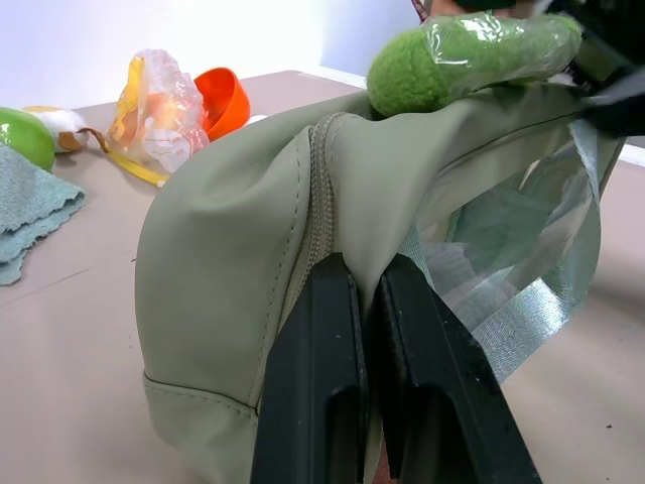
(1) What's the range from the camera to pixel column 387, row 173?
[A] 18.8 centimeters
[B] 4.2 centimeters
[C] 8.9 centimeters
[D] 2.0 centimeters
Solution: [C]
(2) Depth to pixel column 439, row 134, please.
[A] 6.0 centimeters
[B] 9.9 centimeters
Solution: [B]
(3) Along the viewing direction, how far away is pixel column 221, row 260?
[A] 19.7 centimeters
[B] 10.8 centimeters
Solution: [B]
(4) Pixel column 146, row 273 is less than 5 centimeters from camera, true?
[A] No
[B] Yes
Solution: [A]
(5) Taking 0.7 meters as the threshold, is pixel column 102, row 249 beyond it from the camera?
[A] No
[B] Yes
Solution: [A]
